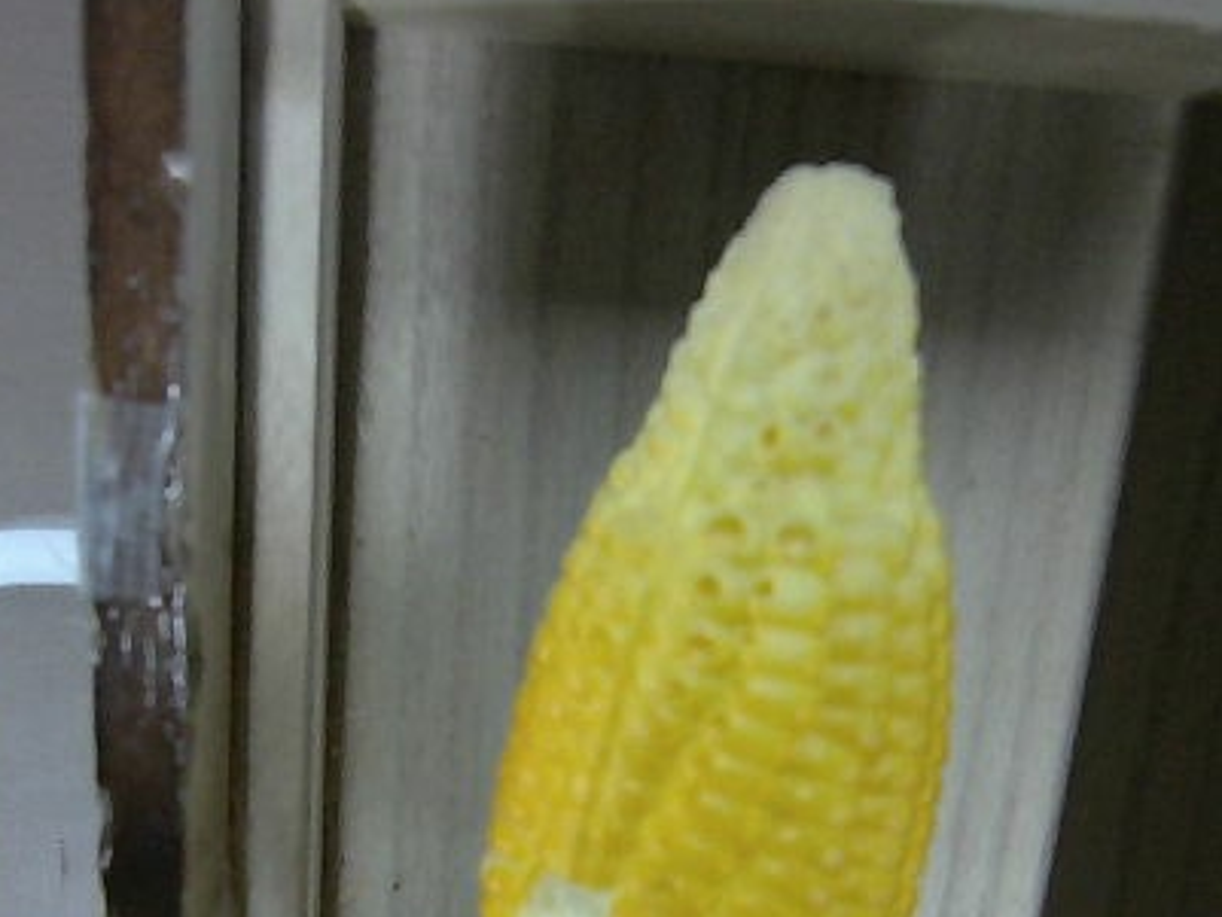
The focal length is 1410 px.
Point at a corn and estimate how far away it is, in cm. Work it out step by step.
Location: (723, 760)
Edge pixels: (513, 727), (930, 816)
Span in pixels = √((930 − 513)² + (816 − 727)²) = 426 px
Real span ≈ 4.0 cm
Depth = focal length × real span ÷ span in pixels = 1410 × 4.0 ÷ 426 = 13.2 cm
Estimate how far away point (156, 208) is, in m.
0.132
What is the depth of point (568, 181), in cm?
20.7
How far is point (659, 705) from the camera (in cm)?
12.4
